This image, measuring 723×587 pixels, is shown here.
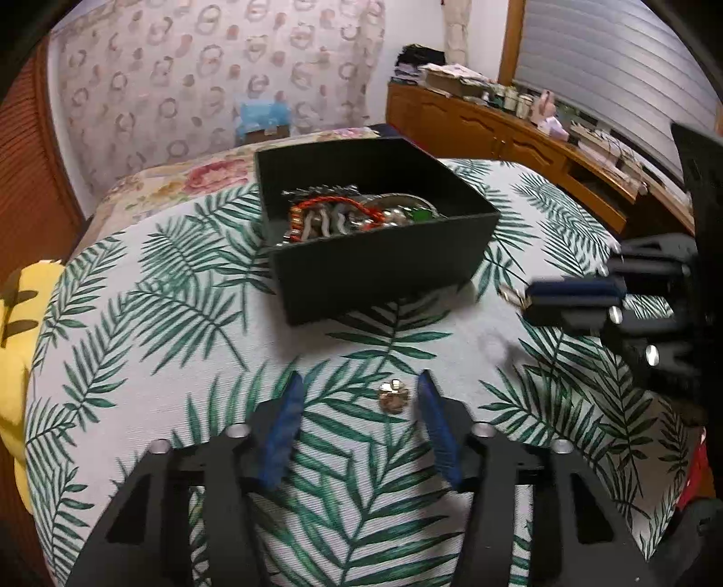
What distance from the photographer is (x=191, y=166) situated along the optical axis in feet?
3.075

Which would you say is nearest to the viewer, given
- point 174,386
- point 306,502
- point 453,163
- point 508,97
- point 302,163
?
point 306,502

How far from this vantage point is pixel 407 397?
5.05 inches

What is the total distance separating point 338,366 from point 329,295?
0.037 meters

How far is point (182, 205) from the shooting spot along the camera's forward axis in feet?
0.734

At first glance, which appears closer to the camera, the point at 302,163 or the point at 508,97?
the point at 302,163

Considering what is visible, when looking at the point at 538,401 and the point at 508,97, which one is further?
the point at 508,97

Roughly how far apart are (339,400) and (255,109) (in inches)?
80.36

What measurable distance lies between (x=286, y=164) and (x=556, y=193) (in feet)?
1.263

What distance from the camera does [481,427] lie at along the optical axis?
3.02 inches

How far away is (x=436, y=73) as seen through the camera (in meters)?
1.235

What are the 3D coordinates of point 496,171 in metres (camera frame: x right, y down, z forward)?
(0.190, -0.190, 0.323)

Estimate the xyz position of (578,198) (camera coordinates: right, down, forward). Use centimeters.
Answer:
(97.0, -48.5, 88.9)

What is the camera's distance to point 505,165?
0.348 metres

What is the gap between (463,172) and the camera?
0.982 feet

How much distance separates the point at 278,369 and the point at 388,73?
2.394 meters

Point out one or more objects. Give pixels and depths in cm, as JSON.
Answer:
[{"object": "small gold flower-shaped earring", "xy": [393, 396], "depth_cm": 12.7}]

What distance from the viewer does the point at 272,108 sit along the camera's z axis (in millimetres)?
1473
